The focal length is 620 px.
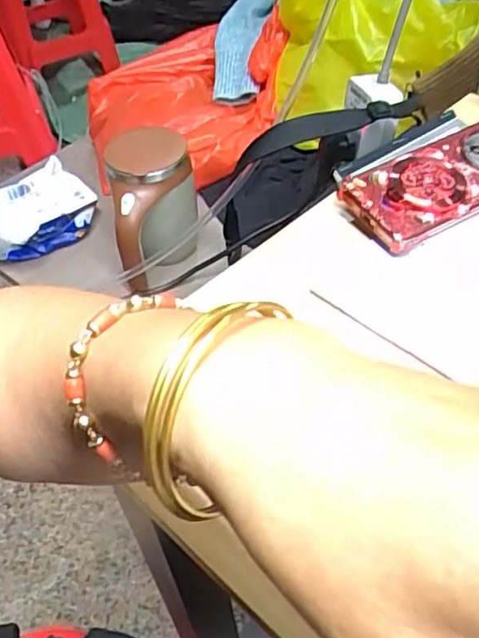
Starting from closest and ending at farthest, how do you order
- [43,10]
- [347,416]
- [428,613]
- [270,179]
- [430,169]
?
1. [428,613]
2. [347,416]
3. [430,169]
4. [270,179]
5. [43,10]

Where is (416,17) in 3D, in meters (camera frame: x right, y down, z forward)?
(0.183, -0.312, 0.652)

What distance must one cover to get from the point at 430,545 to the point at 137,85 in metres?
0.845

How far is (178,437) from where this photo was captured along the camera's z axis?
0.460 ft

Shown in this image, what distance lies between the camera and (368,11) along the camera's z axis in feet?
2.279

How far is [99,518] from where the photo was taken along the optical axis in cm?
109.1

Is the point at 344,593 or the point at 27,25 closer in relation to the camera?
the point at 344,593

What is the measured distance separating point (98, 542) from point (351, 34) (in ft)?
2.868

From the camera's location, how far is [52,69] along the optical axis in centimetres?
220.4

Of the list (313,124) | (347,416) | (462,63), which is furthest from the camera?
(462,63)

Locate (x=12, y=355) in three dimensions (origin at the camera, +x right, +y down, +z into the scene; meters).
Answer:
(-0.085, 0.014, 0.233)

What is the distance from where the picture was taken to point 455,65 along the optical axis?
2.182 ft

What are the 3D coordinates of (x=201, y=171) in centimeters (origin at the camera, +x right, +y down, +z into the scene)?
(-4.7, -18.7, 79.7)

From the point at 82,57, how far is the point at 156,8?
352 millimetres

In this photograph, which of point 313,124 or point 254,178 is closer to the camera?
point 313,124

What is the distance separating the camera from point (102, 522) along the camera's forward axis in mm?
1086

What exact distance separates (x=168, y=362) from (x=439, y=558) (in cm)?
7.8

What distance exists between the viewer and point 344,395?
0.124 metres

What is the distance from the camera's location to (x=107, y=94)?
0.852 meters

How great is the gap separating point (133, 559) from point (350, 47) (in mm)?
846

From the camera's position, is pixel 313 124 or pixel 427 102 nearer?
pixel 313 124

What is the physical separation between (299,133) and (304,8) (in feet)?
0.904

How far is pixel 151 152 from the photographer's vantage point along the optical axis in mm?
639
